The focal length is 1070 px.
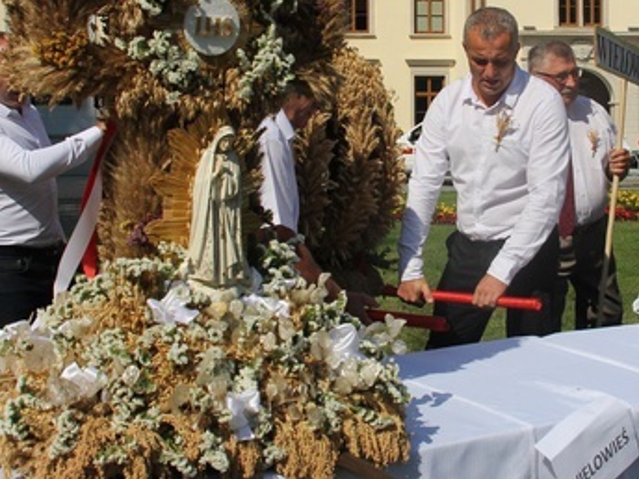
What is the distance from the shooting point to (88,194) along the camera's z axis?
9.96 ft

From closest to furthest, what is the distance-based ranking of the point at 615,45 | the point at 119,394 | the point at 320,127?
the point at 119,394 < the point at 320,127 < the point at 615,45

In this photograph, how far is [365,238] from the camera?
176 inches

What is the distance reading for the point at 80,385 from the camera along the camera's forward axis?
2358 mm

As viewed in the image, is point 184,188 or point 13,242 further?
point 13,242

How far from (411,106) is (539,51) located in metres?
31.9

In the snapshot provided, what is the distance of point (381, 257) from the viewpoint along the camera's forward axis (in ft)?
15.3

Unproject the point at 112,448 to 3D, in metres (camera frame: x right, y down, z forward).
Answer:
(-0.42, 0.42, 2.29)

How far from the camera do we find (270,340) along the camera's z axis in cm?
250

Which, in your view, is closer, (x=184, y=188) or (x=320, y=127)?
(x=184, y=188)

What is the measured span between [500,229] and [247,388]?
2265 millimetres

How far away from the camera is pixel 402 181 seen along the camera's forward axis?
4698 mm

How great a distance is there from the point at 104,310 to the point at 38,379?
22cm

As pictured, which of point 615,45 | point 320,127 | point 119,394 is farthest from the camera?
point 615,45

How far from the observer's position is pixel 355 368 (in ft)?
8.38

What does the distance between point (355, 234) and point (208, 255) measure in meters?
1.86

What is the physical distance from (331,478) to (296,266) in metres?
0.73

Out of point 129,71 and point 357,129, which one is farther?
point 357,129

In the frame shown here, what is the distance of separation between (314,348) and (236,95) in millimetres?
638

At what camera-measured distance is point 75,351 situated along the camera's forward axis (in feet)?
8.10

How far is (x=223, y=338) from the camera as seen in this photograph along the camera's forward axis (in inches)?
98.6

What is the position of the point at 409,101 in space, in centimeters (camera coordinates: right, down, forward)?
(312, -480, 3698)

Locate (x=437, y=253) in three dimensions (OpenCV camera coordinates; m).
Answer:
(1.25, 0.15, 11.39)
